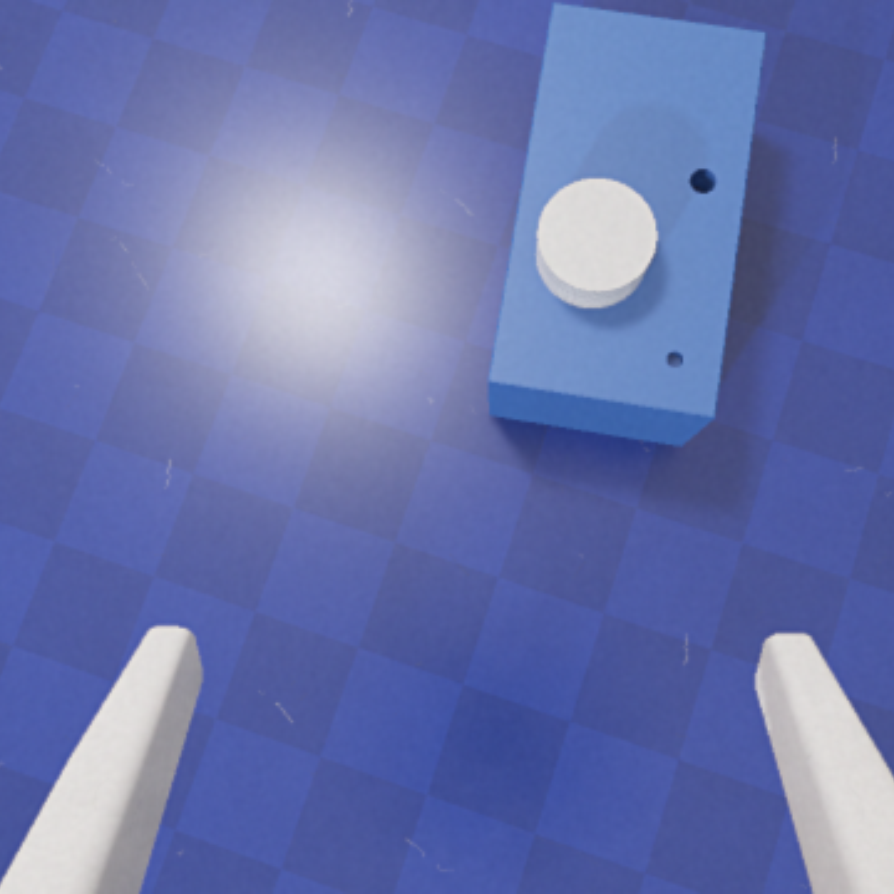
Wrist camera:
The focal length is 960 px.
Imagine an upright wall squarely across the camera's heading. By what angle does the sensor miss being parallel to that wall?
roughly 80 degrees
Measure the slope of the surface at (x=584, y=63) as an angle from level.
roughly 0 degrees
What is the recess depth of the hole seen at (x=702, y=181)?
roughly 11 mm
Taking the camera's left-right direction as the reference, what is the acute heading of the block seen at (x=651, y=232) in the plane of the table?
roughly 80 degrees
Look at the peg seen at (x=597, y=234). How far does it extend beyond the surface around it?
roughly 14 mm
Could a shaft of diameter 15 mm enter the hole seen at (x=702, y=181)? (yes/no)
no
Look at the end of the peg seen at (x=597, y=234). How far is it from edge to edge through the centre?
roughly 30 mm
